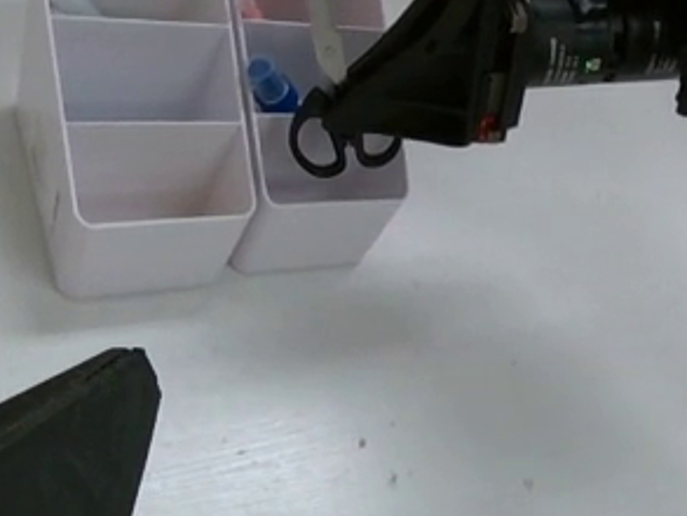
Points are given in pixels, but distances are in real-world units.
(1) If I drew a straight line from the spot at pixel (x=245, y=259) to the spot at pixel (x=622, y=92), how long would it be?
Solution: 449 millimeters
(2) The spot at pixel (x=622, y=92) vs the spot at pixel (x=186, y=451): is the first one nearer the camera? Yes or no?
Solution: no
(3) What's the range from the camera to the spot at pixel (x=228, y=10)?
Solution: 515 millimeters
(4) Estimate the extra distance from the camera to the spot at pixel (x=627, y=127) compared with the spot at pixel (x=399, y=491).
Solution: 281 millimeters
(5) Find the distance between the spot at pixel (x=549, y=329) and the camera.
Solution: 627 millimeters
